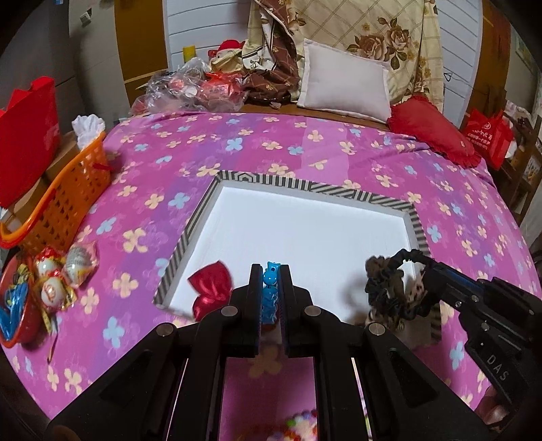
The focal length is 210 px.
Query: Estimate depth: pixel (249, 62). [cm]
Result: 66.8 centimeters
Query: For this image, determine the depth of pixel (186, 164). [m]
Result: 0.404 meters
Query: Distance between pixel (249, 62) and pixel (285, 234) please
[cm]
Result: 77.4 centimeters
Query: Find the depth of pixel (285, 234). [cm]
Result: 28.7 centimeters
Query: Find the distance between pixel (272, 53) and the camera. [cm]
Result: 63.4 centimeters
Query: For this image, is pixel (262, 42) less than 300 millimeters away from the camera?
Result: no
